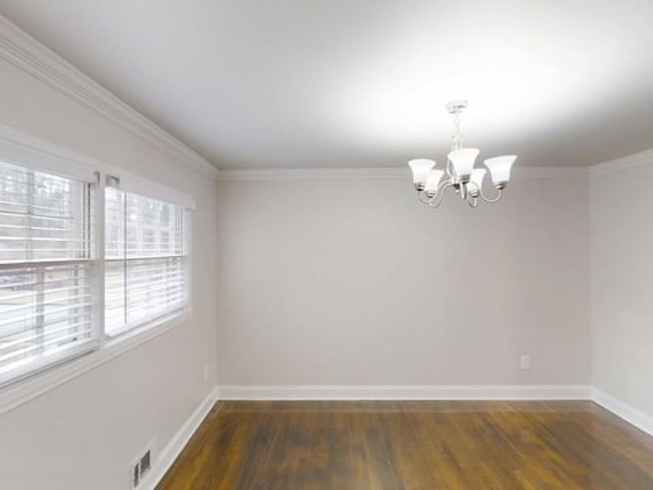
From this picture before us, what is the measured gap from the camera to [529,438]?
10.9 feet

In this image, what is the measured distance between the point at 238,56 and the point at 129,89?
734mm

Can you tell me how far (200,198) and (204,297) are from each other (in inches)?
37.1

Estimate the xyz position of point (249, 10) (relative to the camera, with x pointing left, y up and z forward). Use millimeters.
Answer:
(259, 791, 1346)

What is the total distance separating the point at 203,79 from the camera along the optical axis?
1.91m

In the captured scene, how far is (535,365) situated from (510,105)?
2.99 m

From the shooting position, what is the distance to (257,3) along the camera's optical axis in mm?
1308

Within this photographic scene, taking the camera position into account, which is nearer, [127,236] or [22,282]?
[22,282]

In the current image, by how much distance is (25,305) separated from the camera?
1.61 metres

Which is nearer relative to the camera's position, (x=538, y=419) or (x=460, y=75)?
(x=460, y=75)

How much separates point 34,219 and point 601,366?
4.80m

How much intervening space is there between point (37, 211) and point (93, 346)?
2.34 ft

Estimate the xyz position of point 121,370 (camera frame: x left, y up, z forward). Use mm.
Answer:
(1162, -713, 2264)

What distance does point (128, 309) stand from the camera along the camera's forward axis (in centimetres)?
246

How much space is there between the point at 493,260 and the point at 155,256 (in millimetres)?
3237

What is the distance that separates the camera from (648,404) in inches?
135

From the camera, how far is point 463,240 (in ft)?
13.7

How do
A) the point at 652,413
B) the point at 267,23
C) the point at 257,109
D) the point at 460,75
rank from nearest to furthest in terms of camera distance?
the point at 267,23 → the point at 460,75 → the point at 257,109 → the point at 652,413

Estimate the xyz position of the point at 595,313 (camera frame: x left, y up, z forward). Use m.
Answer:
(-2.75, -0.70, 4.09)

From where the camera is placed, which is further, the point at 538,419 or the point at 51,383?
the point at 538,419

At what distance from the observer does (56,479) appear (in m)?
1.70

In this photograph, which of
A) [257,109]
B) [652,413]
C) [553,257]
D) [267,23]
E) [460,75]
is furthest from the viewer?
[553,257]

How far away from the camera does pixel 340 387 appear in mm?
4160
